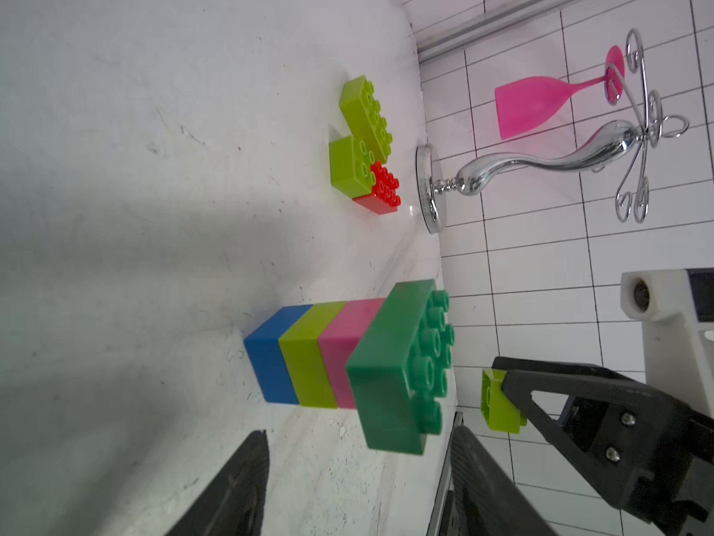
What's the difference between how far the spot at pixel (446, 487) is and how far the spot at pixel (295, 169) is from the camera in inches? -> 10.7 in.
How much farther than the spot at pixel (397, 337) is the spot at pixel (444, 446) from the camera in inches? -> 15.6 in.
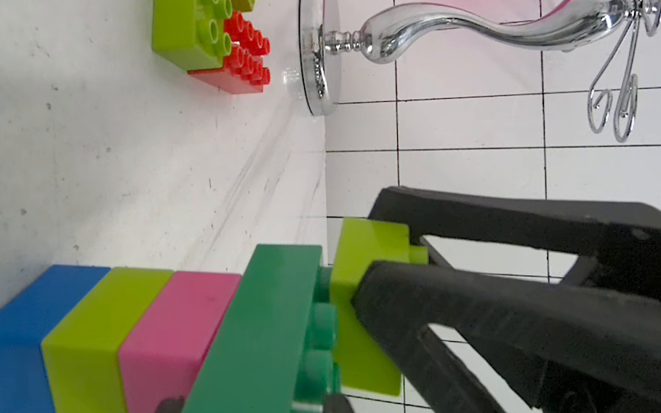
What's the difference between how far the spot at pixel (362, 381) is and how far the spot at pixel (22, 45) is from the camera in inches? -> 1.0 in.
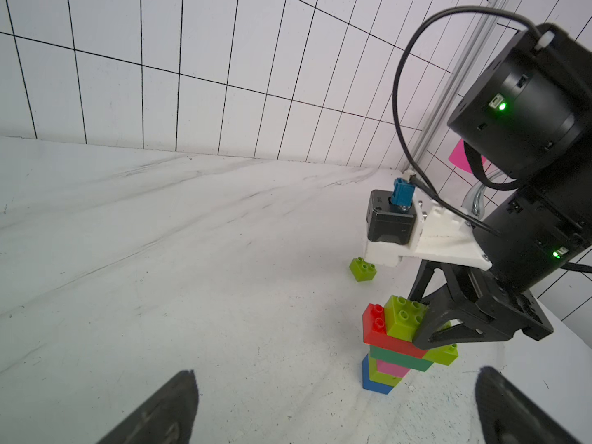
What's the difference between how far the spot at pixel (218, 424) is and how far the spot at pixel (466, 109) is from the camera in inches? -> 3.4 in.
